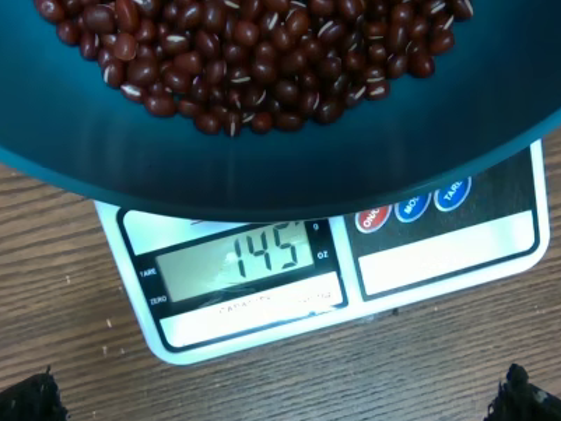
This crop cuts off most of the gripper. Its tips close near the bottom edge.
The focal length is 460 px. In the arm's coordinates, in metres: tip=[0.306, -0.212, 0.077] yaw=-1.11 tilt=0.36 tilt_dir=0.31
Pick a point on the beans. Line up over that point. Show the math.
Beans: at (256, 45)
Where the gripper would land: (273, 316)
Error right in the picture ≈ -0.006 m
Error up in the picture ≈ 0.082 m
Picture right, in the arm's axes = (cos(yaw), sin(yaw)) = (cos(-1.11), sin(-1.11)) = (0.445, -0.896)
Picture up, in the arm's axes = (-sin(yaw), cos(yaw)) = (0.896, 0.445)
Move = error right × picture right + error up × picture up = -0.006 × (0.445, -0.896) + 0.082 × (0.896, 0.445) = (0.071, 0.042) m
Goal = tip + move = (0.306, -0.212) + (0.071, 0.042) = (0.377, -0.170) m
Distance to move = √(0.071² + 0.042²) = 0.082 m
Lined up before moving (within 0.02 m)? 0.082 ≥ 0.02, so no
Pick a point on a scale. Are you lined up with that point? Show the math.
Scale: at (326, 269)
Where the gripper would land: (273, 316)
Error right in the picture ≈ 0.019 m
Error up in the picture ≈ 0.017 m
Picture right, in the arm's axes = (cos(yaw), sin(yaw)) = (cos(-1.11), sin(-1.11)) = (0.445, -0.896)
Picture up, in the arm's axes = (-sin(yaw), cos(yaw)) = (0.896, 0.445)
Move = error right × picture right + error up × picture up = 0.019 × (0.445, -0.896) + 0.017 × (0.896, 0.445) = (0.024, -0.009) m
Goal = tip + move = (0.306, -0.212) + (0.024, -0.009) = (0.330, -0.221) m
Distance to move = √(0.024² + (-0.009)²) = 0.026 m
Lined up (within 0.02 m)? 0.026 ≥ 0.02, so no
